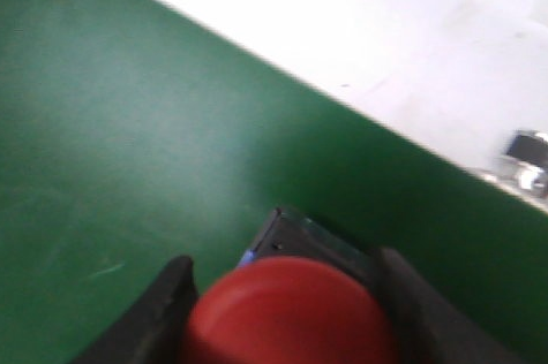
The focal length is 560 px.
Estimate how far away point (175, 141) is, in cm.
19.2
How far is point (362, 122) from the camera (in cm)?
18.9
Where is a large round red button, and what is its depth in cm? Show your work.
Position in the image: (290, 347)
Opposite edges: (182, 344), (395, 344)
Span in pixels = 395 - 182 = 213 px
Real span ≈ 3.5 cm
Distance from the camera = focal length · real span / span in pixels = 560 · 3.5 / 213 = 9.2 cm
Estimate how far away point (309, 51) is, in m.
0.256
